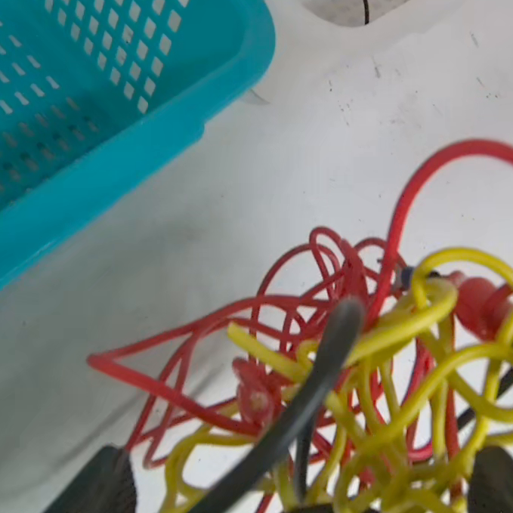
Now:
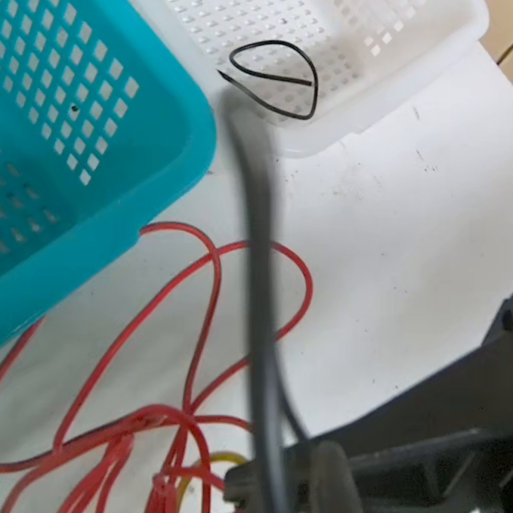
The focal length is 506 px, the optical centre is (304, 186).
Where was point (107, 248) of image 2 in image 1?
[172, 140]
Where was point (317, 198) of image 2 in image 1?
[375, 127]
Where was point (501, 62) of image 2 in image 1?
out of view
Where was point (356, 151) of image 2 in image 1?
[413, 79]
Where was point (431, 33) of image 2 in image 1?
out of view
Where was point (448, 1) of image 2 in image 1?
out of view
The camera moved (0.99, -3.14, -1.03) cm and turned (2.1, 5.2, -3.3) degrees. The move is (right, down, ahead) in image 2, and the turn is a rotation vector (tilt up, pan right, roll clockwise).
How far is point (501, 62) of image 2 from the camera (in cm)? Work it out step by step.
Same point in image 1: out of view, so can't triangulate
Depth by eye ≈ 63.4 cm
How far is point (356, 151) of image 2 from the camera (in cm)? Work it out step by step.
Same point in image 1: (413, 79)
Lens distortion: small, but non-square pixels can throw off triangulation
Depth by eye ≈ 40.2 cm
